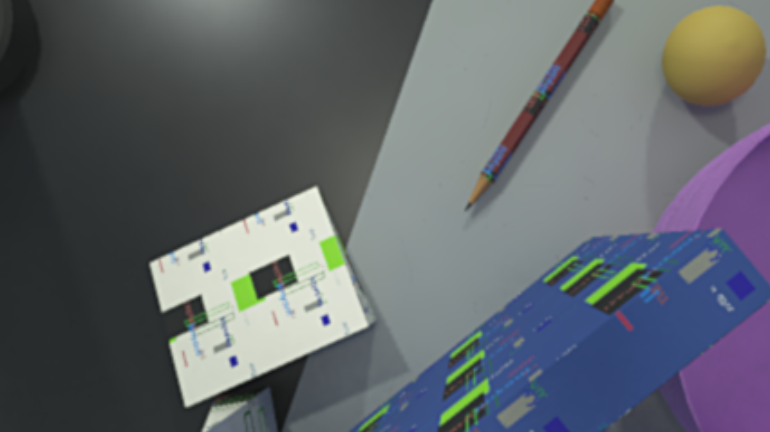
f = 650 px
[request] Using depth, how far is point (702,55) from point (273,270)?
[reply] 25 centimetres
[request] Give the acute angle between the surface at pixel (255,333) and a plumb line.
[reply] 71 degrees
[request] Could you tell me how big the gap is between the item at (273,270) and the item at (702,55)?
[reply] 20 centimetres
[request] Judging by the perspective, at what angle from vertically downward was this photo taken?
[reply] 8 degrees
